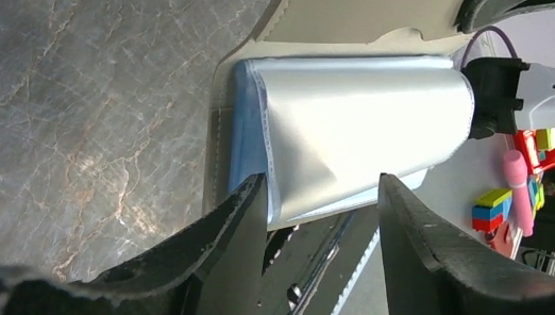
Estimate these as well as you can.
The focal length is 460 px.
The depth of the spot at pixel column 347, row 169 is 16cm.
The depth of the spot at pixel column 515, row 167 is 83cm.
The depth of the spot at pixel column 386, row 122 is 17cm.
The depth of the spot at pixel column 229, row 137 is 16cm.
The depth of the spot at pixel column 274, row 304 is 45cm.
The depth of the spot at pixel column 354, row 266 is 53cm.
